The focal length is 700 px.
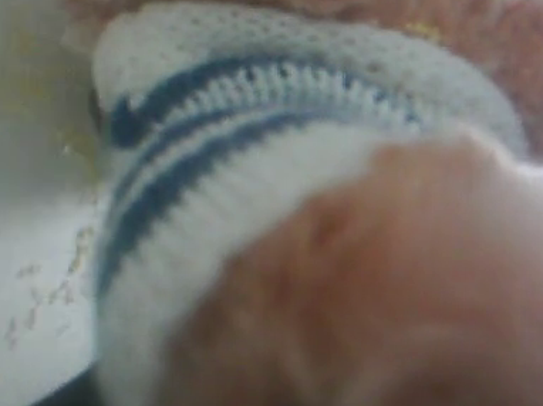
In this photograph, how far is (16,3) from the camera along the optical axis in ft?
0.824

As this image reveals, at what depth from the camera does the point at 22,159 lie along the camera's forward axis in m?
0.251

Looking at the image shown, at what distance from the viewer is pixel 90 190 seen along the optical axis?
0.285m

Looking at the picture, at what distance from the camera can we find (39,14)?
26.2cm

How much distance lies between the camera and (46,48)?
264 mm

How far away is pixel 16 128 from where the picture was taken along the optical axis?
9.82 inches

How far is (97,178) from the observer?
0.289 meters

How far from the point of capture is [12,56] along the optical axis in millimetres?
248

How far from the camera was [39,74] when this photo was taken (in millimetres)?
261
